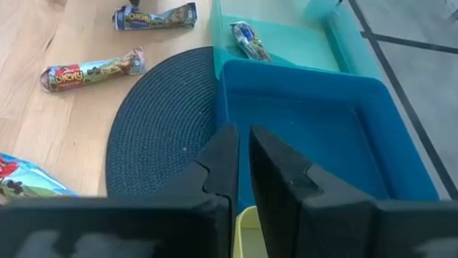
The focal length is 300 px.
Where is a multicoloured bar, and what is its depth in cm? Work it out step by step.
Location: (94, 73)
Opposite edges: (39, 82), (144, 60)
Apparent size = sqrt((144 - 39)^2 + (82 - 60)^2) = 107 px
True size ≈ 13.5 cm
Distance = focal length * true size / apparent size = 300 * 13.5 / 107 = 37.9 cm
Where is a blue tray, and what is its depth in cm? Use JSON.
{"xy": [314, 120], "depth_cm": 46.8}
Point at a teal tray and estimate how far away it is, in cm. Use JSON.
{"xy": [323, 47], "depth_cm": 58.4}
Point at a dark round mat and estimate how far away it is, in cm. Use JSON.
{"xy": [164, 126], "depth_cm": 39.2}
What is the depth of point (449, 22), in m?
3.021
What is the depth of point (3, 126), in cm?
33.8
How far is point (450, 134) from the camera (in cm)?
196.9
